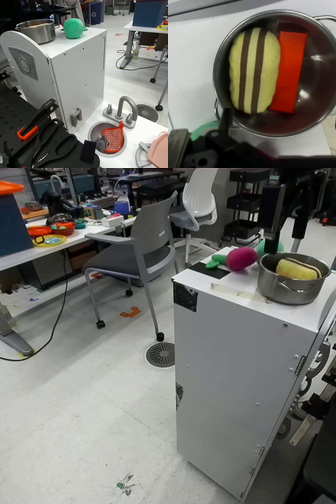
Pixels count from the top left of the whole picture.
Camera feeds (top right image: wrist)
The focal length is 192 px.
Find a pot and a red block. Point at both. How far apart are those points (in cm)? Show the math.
Pot: at (320, 73), depth ≈ 21.8 cm
Red block: at (289, 73), depth ≈ 21.6 cm
Gap in the image plane ≈ 3.6 cm
Depth gap = 21.8 - 21.6 = 0.2 cm
Straight-line distance = √(gap in the image plane² + depth gap²) = √(3.6² + 0.2²) = 3.6 cm
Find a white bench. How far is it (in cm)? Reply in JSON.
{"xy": [182, 73], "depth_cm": 24.6}
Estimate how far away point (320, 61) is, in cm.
21.2
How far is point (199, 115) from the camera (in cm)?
26.1
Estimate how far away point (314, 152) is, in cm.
26.5
